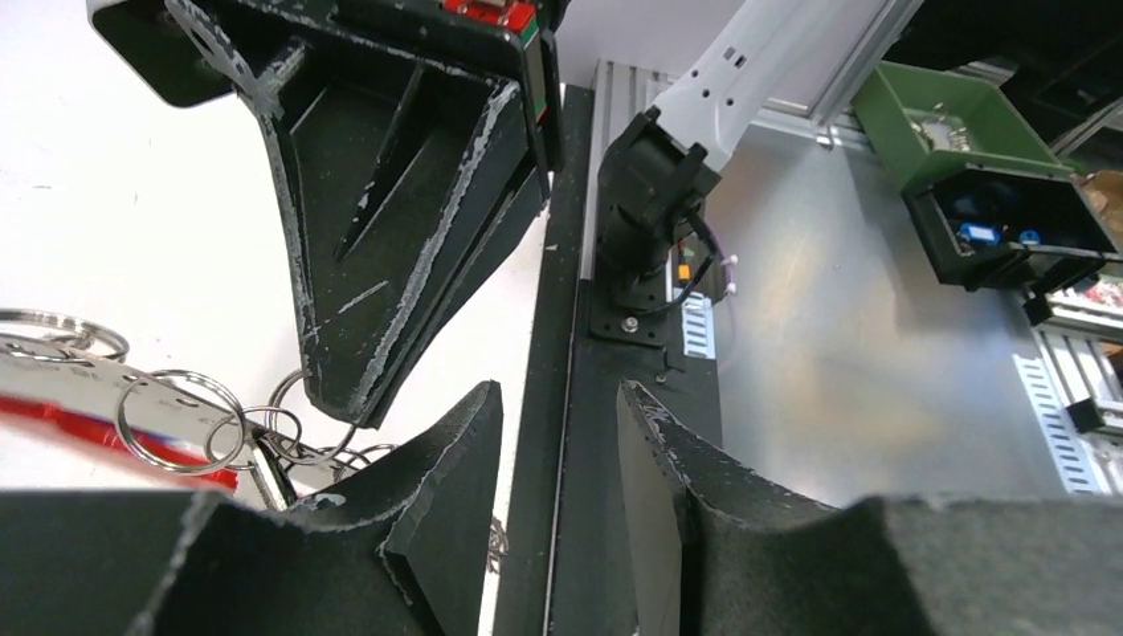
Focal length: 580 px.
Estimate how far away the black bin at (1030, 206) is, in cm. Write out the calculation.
Physical size ≈ 14.8 cm
Edges: (987, 169), (1041, 293)
Size in pixels = √((1041 − 987)² + (293 − 169)²) = 135 px
Distance = focal length × physical size ÷ size in pixels = 580 × 14.8 ÷ 135 = 63.6 cm
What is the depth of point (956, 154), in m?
0.62
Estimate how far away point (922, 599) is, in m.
0.03
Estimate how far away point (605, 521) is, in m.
0.41
